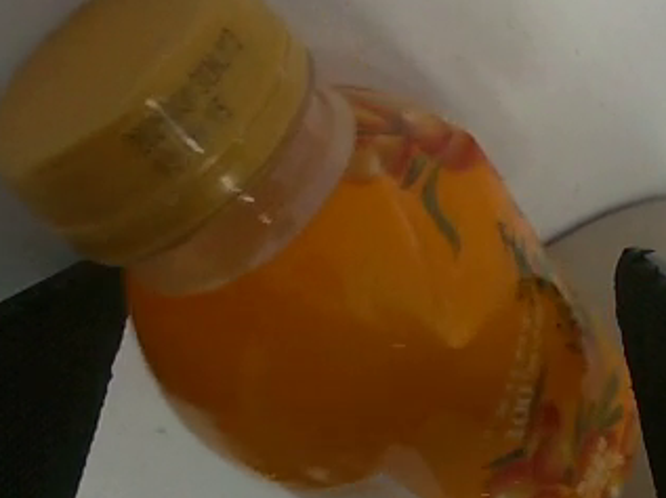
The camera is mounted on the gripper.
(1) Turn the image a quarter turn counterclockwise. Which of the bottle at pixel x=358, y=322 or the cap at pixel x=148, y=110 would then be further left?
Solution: the cap
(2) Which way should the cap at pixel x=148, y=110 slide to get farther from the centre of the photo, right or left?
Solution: left
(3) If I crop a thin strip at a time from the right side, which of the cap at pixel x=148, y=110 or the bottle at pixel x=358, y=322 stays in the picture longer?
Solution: the cap
